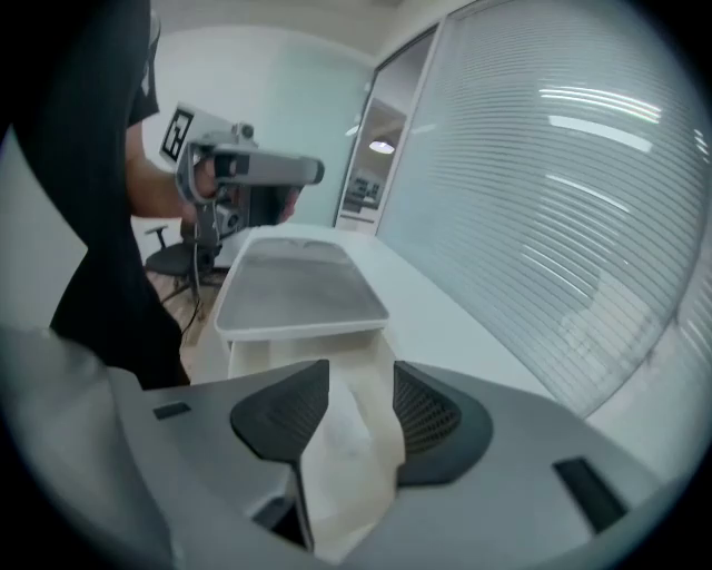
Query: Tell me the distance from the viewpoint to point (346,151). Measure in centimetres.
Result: Approximately 141.5 cm.
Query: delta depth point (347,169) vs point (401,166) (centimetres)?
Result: By about 81.3 cm.
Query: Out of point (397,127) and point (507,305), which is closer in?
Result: Point (507,305), it seems.
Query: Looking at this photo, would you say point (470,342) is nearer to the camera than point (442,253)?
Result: yes
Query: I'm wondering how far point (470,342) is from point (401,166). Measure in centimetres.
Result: Close to 80.3 cm.
